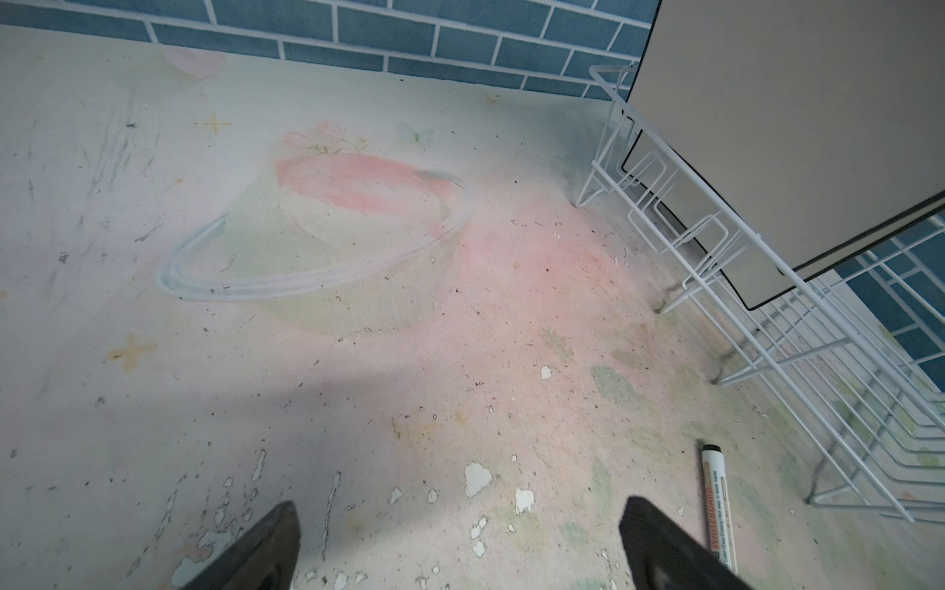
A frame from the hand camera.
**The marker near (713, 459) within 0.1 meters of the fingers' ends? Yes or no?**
no

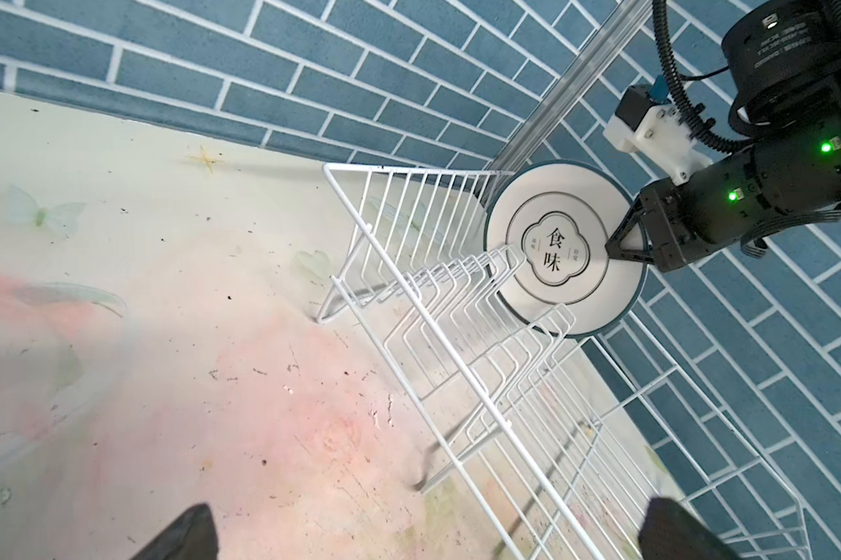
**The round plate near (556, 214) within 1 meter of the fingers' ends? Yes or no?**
yes

